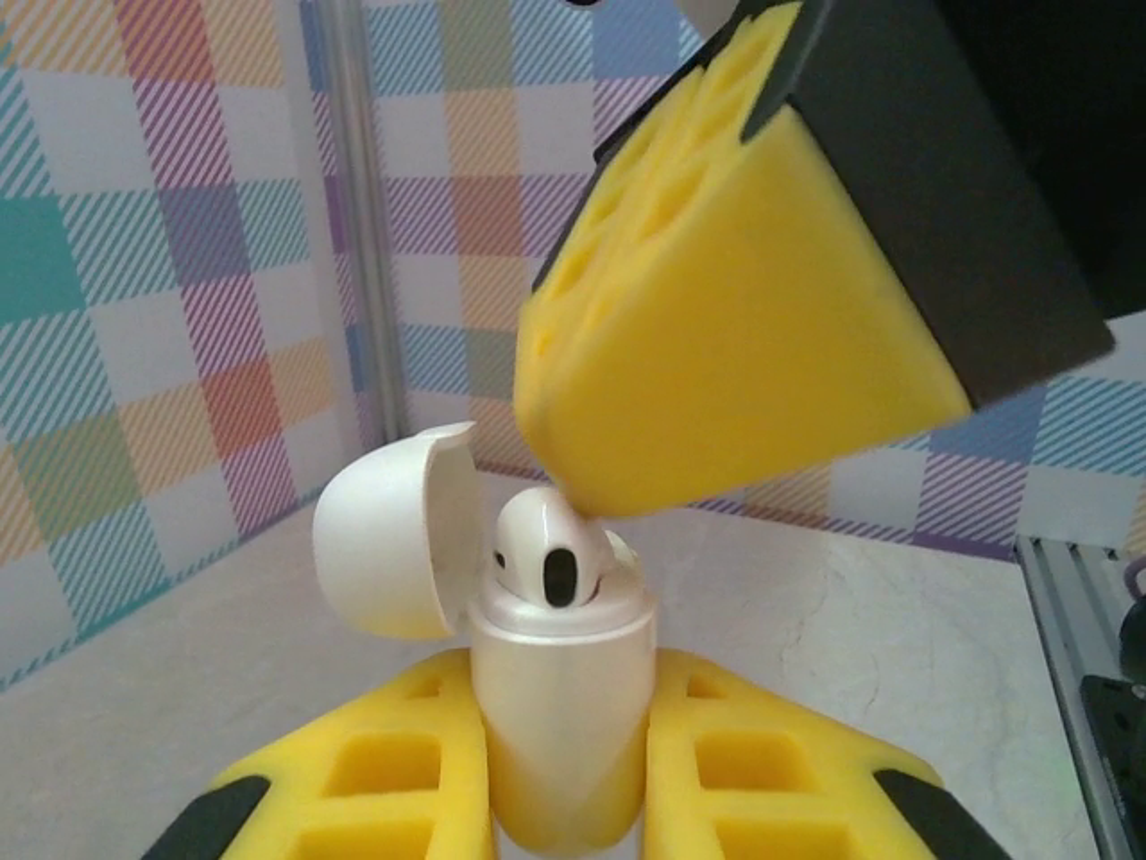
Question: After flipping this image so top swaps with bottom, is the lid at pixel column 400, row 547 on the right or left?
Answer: left

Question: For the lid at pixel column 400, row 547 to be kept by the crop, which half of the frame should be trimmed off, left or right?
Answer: right

